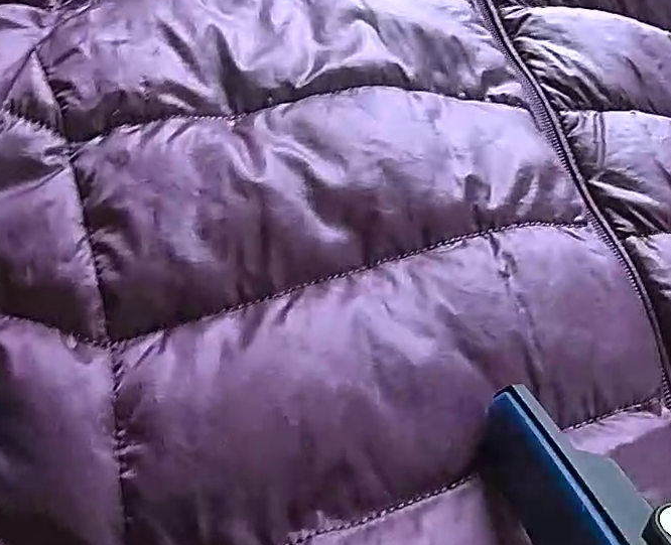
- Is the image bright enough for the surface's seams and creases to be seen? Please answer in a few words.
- Yes, adequately lit
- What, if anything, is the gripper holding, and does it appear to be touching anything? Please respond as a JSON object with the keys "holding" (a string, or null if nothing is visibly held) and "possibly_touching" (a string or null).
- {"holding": null, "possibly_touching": "quilted fabric"}
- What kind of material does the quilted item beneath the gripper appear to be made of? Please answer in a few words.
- Shiny, padded synthetic fabric
- Relative to the camera, is point (475,20) nearer than the purple jacket seen at (286,172)? (yes/no)
- No
